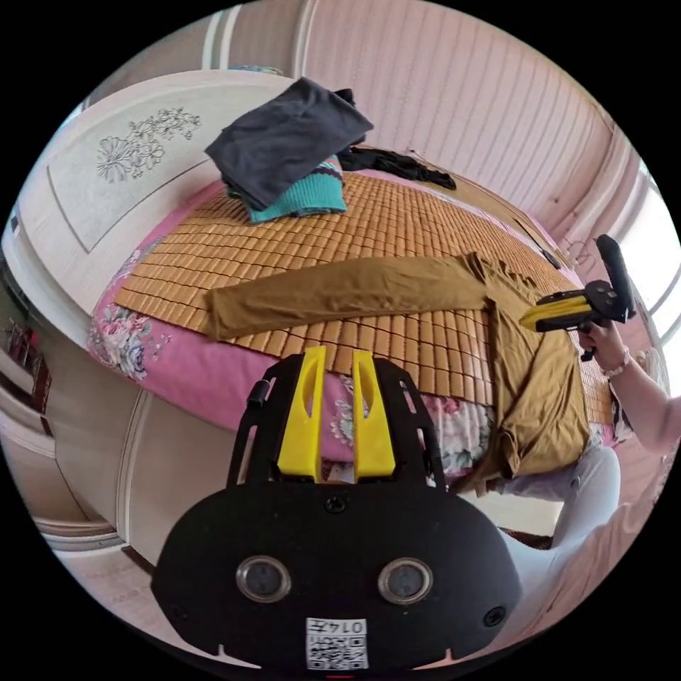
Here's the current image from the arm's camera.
1. what is distance between the point at <391, 438> and the point at <274, 288>
[cm]
34.4 cm.
2. Depth-wise, how much farther is the point at <392, 225> than the point at <439, 369> in cm?
18.3 cm.
3. Which is closer: the point at <443, 370>, the point at <413, 460>?
The point at <413, 460>.
4. dist the point at <392, 225> to the point at <439, 369> in cm?
43.2 cm.
5. What's the spatial distance between the point at <443, 370> and the point at <279, 195> in cm?
55.4 cm.
6. Which of the point at <391, 438> or the point at <279, 195> is the shorter distance from the camera?
The point at <391, 438>.
7. What's the range from the camera to the point at <274, 288> in cm?
34.7 cm.
